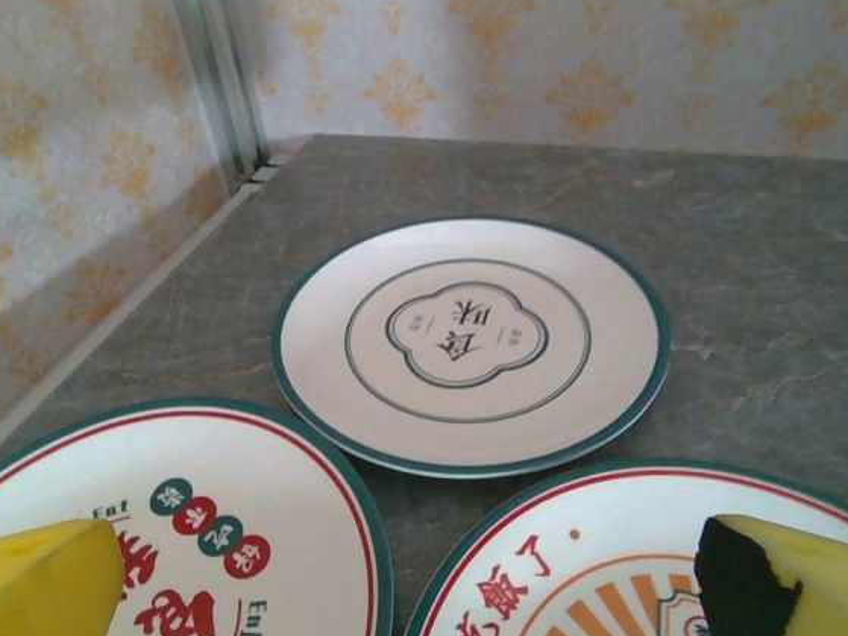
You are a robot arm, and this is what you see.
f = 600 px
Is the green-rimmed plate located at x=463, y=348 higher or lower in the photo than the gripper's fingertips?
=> higher
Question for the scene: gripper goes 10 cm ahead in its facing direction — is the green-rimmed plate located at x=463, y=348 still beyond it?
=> yes
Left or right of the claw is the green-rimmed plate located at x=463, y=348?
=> right
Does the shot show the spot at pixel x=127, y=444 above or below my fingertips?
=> above
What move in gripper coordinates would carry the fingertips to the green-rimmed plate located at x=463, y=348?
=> right by 2.9 cm, then down by 6.0 cm, then forward by 18.2 cm
